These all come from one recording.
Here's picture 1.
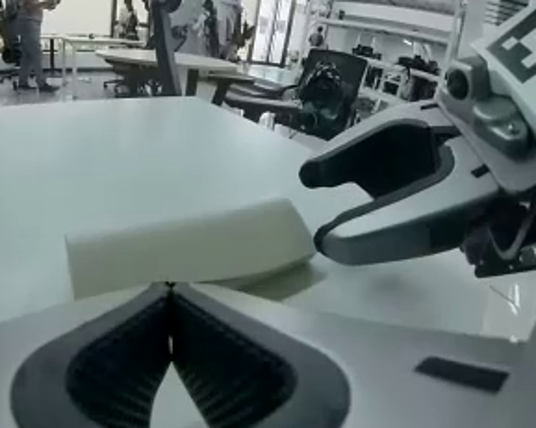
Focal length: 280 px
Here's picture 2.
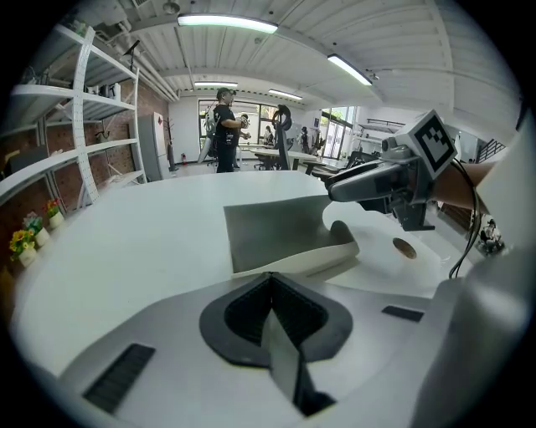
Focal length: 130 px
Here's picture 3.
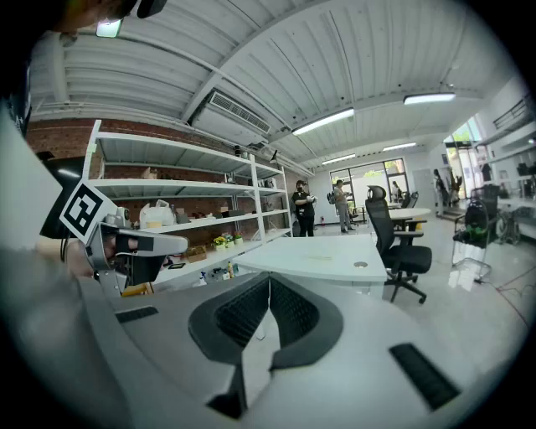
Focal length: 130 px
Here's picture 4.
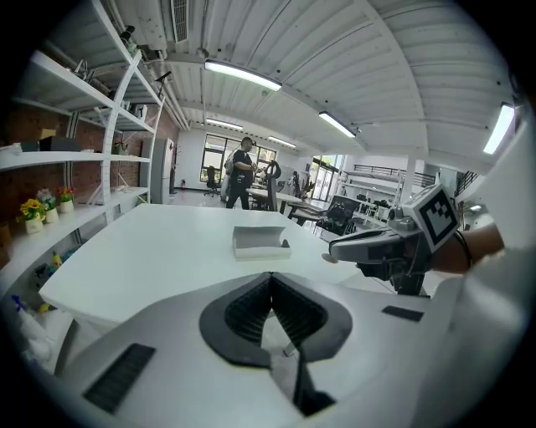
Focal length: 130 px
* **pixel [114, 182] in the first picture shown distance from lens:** 10 inches
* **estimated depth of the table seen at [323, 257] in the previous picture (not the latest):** 24 inches
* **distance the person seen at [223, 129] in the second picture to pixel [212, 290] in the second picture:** 80 inches
